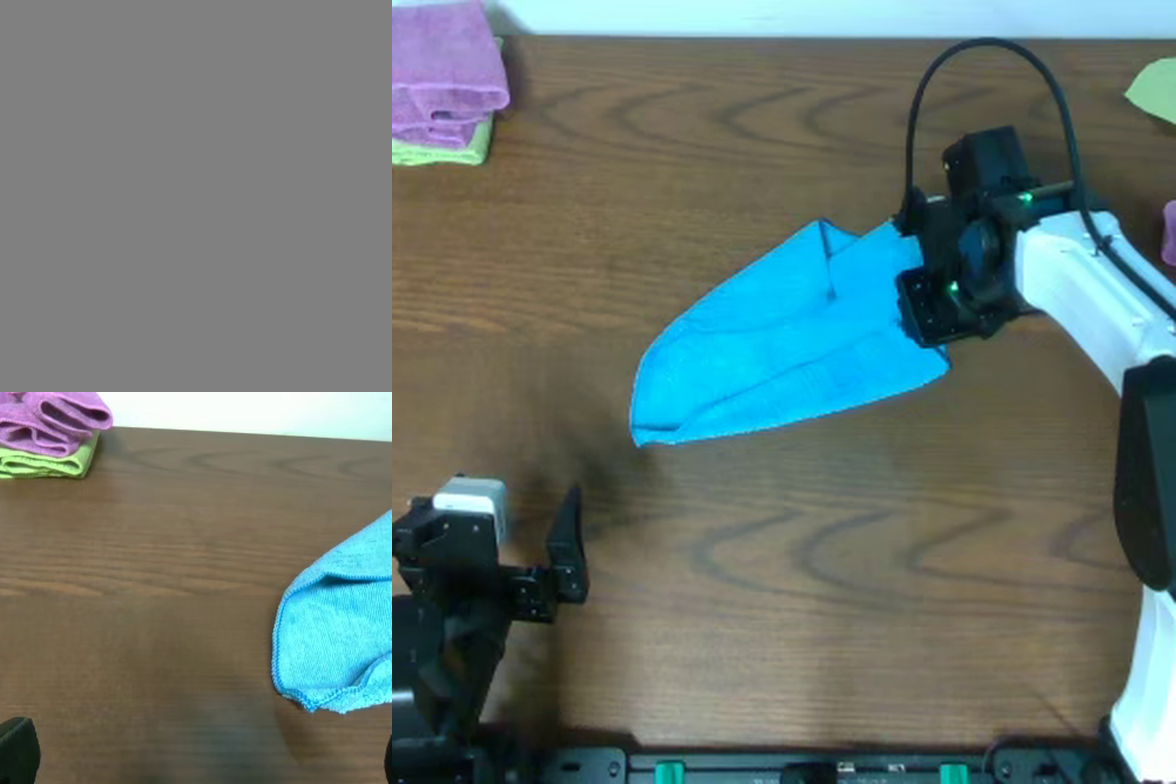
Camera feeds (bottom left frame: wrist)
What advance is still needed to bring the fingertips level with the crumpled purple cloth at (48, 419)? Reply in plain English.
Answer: That'd be 362 millimeters.
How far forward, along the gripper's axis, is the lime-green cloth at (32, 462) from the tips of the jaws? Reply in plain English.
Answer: That'd be 368 millimeters.
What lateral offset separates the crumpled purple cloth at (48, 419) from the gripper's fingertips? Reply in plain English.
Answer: Should be 166 millimeters left.
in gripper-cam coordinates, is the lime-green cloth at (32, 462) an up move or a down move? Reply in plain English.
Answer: Up, toward the lime-green cloth at (32, 462).
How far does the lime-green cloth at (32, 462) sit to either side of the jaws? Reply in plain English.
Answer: Roughly 194 millimeters left.
